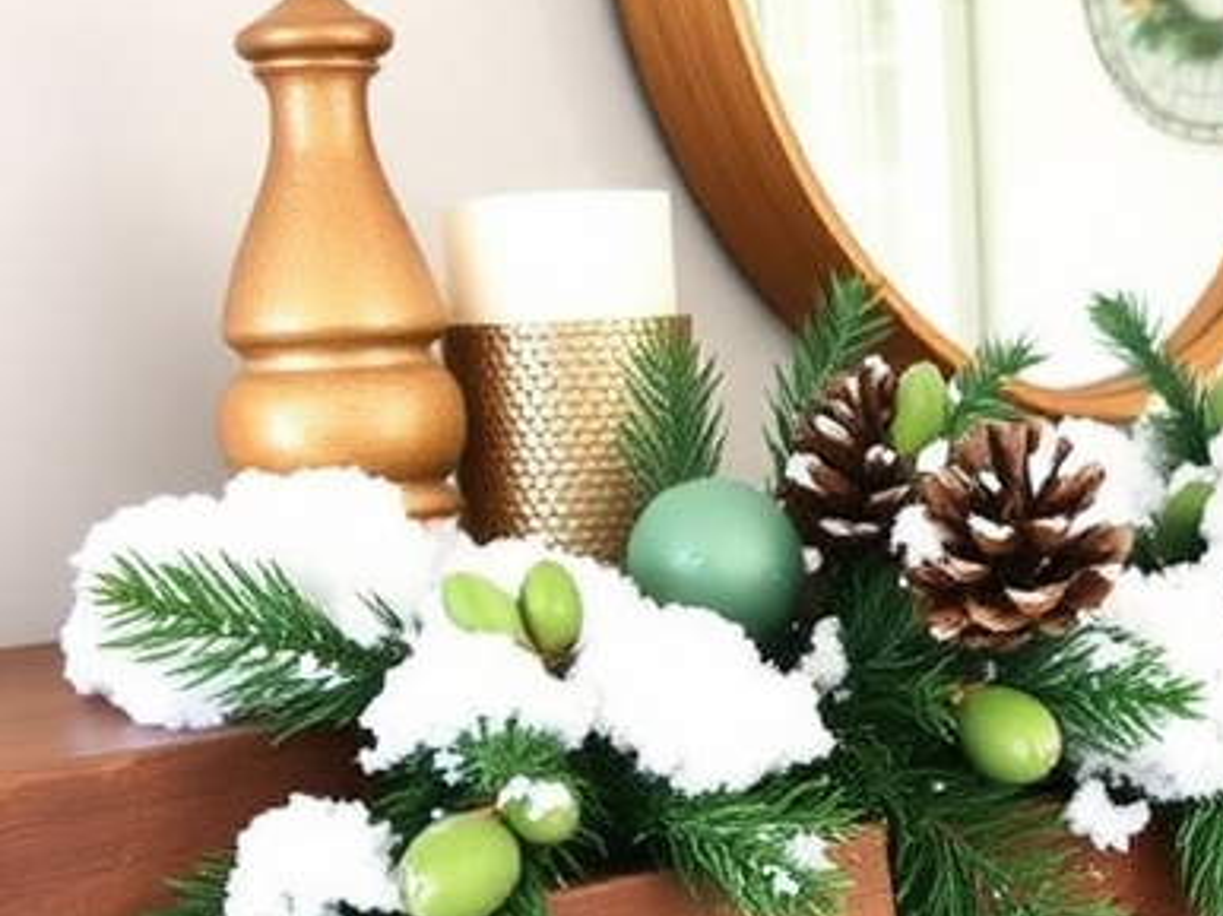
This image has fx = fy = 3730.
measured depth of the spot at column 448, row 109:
171 centimetres
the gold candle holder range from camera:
159 centimetres
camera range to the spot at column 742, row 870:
138 centimetres
